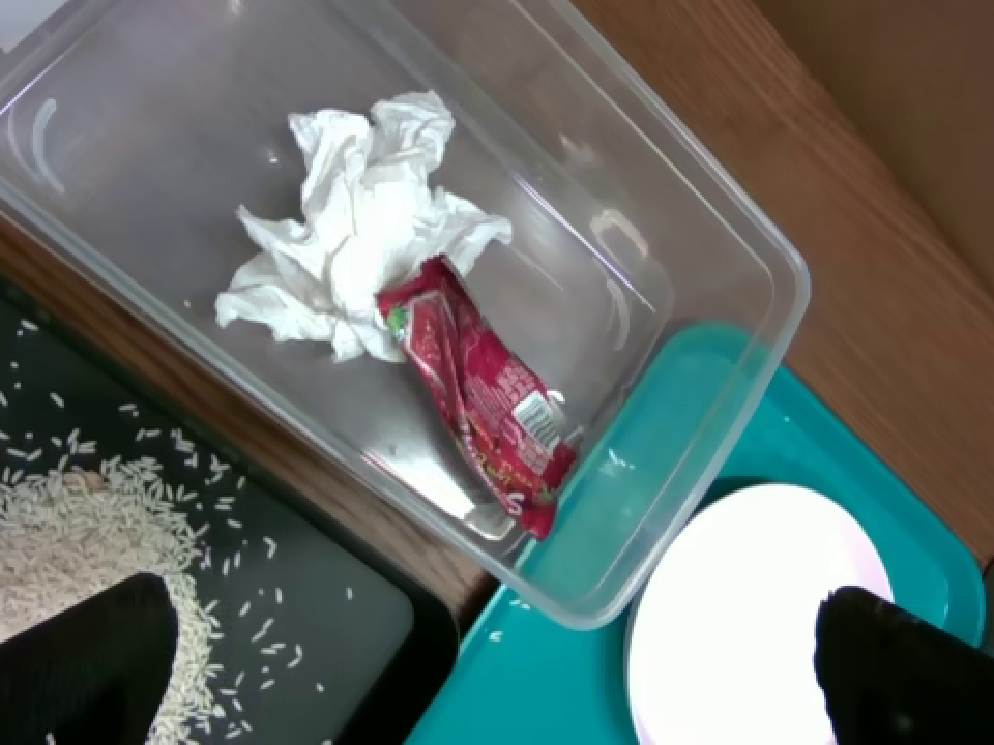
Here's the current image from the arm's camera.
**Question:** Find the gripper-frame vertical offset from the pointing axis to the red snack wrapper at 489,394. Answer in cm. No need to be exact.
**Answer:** The TCP, moving up or down in the gripper's frame to center on the red snack wrapper at 489,394, needs to go 7 cm down.

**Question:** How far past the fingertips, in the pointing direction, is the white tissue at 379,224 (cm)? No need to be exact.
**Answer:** To be level with the white tissue at 379,224, the gripper must still advance 20 cm.

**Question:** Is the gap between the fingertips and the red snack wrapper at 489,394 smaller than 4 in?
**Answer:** No.

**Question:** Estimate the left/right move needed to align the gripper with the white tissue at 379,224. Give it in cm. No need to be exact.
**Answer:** The TCP must translate sideways to align with the white tissue at 379,224, by 5 cm left.

